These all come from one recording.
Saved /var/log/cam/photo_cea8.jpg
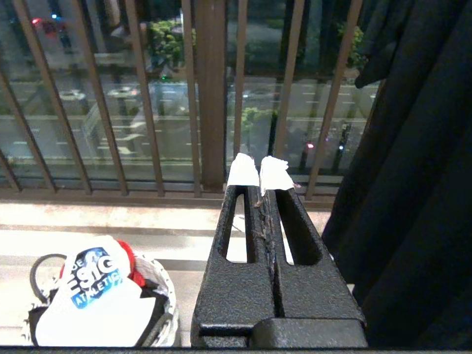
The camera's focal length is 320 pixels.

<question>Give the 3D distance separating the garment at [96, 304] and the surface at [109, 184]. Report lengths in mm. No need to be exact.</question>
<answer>Around 510 millimeters.</answer>
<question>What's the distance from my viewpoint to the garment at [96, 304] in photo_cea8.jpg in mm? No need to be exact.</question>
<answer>About 734 millimeters.</answer>
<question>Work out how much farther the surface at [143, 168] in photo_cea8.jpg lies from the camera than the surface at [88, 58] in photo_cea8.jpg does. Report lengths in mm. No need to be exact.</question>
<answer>Close to 265 millimeters.</answer>
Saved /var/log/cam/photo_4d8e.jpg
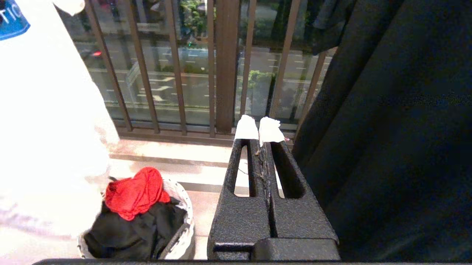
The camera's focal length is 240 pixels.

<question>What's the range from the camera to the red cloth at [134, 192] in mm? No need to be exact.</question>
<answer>About 842 millimeters from the camera.</answer>
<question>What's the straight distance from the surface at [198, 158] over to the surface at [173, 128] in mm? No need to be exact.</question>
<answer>About 188 millimeters apart.</answer>
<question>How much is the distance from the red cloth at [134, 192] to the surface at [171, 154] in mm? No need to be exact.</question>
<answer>About 284 millimeters.</answer>
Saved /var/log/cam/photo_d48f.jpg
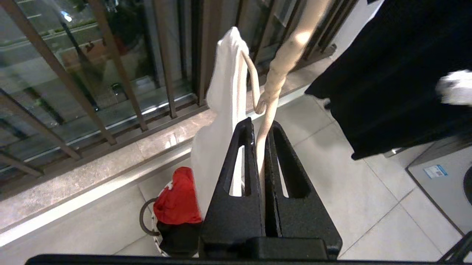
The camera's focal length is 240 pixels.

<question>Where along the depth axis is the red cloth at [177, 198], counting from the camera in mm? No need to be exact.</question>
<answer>The camera is 853 millimeters from the red cloth at [177, 198].</answer>
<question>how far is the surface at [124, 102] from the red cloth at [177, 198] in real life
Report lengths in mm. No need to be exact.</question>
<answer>That's roughly 397 millimeters.</answer>
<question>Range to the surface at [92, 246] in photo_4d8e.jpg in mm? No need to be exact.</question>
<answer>The surface at [92, 246] in photo_4d8e.jpg sits about 756 millimeters away.</answer>
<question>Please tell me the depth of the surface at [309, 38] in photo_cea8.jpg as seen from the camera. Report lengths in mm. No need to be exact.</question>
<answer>The surface at [309, 38] in photo_cea8.jpg sits about 800 millimeters away.</answer>
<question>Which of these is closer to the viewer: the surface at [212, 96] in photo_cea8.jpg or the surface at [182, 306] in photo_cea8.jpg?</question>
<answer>Closer: the surface at [212, 96] in photo_cea8.jpg</answer>
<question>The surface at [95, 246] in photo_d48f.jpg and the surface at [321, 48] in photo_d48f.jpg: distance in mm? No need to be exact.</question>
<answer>About 1496 millimeters apart.</answer>
